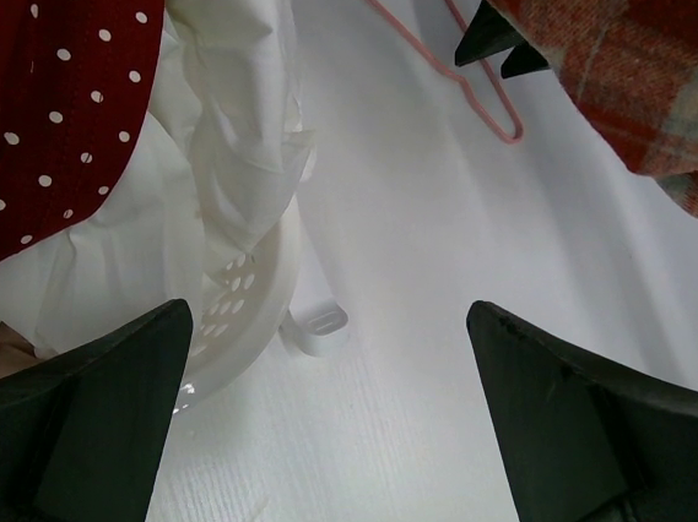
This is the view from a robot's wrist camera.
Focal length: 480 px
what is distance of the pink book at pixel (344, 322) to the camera The camera can't see the pink book from here.
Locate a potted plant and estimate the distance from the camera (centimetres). There isn't a potted plant in this view.
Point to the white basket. (232, 306)
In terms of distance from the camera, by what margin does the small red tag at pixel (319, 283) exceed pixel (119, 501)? I'd need a view that shows the small red tag, and this one doesn't.
